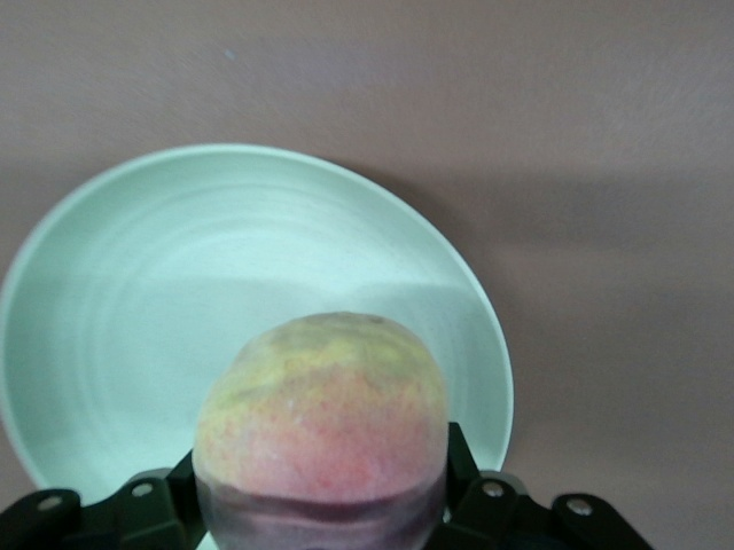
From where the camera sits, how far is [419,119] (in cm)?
18.3

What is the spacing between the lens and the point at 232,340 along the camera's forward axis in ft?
0.683

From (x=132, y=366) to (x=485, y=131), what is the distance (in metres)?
0.195

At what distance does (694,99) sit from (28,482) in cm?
37.5

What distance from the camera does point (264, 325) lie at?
0.205 m

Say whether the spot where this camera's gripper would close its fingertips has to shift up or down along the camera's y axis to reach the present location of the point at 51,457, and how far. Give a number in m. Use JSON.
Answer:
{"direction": "down", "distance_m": 0.027}

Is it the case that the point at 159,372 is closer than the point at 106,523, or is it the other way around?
the point at 106,523

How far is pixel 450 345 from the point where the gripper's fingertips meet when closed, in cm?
6.3

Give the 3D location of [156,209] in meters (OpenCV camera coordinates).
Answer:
(-0.089, -0.028, 0.184)

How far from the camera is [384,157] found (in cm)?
18.7

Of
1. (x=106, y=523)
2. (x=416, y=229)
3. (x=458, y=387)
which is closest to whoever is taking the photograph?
(x=106, y=523)

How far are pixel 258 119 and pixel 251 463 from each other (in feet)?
0.459

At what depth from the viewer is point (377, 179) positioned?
190 mm

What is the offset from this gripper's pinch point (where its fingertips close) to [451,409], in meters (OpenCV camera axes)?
(0.048, 0.001, 0.039)

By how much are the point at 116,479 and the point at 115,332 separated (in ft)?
0.263

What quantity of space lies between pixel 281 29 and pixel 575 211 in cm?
14.3

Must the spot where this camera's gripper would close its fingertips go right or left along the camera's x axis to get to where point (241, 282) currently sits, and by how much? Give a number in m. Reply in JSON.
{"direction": "left", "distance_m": 0.047}

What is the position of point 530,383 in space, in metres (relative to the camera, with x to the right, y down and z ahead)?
(0.077, 0.051, 0.211)

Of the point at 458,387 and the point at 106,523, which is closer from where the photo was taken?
the point at 106,523

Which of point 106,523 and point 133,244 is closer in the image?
point 106,523

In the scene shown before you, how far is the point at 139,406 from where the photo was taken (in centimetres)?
21.9

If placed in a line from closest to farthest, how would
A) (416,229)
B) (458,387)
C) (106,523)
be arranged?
(106,523)
(416,229)
(458,387)

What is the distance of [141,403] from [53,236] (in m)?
0.091

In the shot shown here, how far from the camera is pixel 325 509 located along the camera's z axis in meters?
0.097

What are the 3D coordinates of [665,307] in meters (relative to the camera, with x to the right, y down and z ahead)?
(0.133, 0.014, 0.198)

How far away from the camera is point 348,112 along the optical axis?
183mm

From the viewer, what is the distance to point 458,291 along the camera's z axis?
18.3cm
